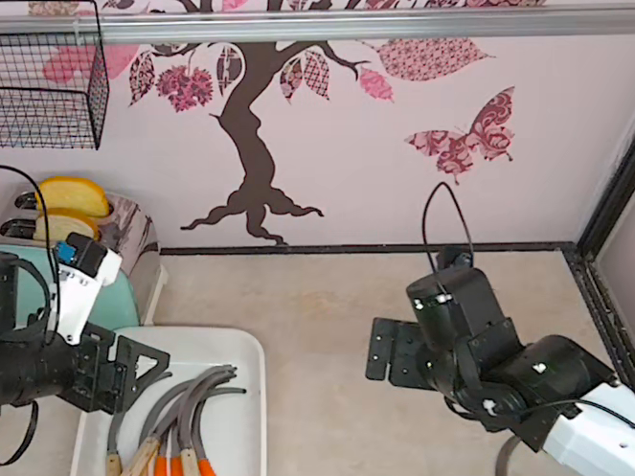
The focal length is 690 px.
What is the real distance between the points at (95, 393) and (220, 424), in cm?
44.1
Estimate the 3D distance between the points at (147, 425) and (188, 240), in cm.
39.9
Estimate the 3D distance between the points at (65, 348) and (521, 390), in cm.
37.1
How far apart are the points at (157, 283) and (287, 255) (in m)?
0.248
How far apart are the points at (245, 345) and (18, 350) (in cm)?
50.1
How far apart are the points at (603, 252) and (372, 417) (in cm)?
58.4
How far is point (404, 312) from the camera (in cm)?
115.2
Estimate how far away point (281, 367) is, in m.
1.092
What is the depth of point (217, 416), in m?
1.031
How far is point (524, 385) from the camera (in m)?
0.525
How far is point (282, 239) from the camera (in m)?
1.271
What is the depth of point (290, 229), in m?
1.246
